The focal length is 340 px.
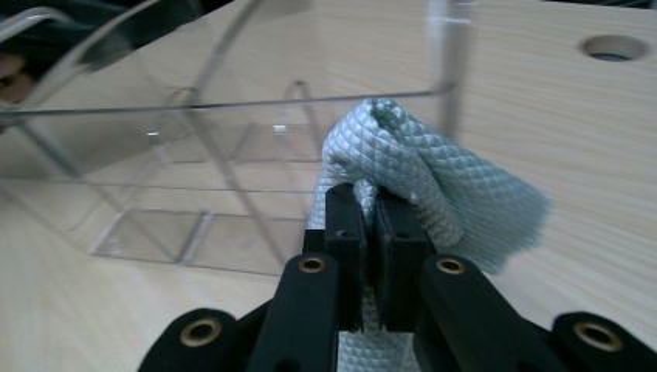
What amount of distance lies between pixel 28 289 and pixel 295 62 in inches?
12.44

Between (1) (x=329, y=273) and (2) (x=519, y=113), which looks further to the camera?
(2) (x=519, y=113)

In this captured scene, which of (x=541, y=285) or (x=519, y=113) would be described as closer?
(x=541, y=285)

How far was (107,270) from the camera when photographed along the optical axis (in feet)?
0.758

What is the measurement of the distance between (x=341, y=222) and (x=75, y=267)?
247 millimetres

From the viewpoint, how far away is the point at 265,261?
21.3 centimetres

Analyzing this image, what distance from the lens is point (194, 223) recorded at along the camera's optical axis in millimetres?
246

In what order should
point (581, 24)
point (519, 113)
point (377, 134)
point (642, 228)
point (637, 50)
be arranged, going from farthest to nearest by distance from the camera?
point (581, 24), point (637, 50), point (519, 113), point (642, 228), point (377, 134)

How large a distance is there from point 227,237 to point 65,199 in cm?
17.6

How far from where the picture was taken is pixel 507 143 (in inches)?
9.55

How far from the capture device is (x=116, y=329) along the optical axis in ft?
0.653

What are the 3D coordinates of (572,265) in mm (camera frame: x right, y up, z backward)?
(128, -42, -175)

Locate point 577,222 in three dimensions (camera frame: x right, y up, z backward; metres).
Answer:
(0.142, -0.021, -0.190)

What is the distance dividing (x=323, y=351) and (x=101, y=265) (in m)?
0.247

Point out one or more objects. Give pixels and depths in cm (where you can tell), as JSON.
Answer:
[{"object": "clear wall", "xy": [231, 109]}, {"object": "cloth", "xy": [426, 169], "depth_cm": 9.4}]

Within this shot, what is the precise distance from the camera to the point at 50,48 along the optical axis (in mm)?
218

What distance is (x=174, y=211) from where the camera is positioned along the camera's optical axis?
0.850 feet

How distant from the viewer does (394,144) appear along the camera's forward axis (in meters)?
0.090
